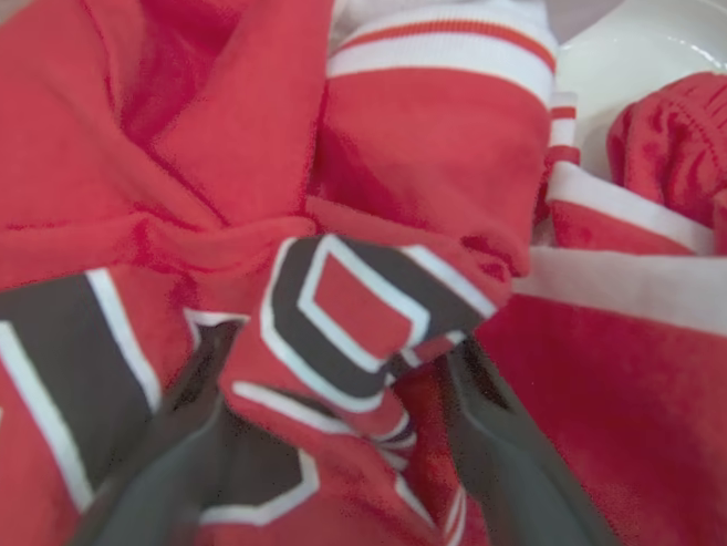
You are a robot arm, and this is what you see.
<question>does pixel (486, 164) sit further than 150 mm away from the lens
1. No 2. Yes</question>
<answer>1</answer>
<question>does pixel (668, 154) sit further than 80 mm away from the lens
1. No 2. Yes</question>
<answer>2</answer>
<question>does pixel (681, 21) sit further than 90 mm away from the lens
1. Yes 2. No</question>
<answer>1</answer>
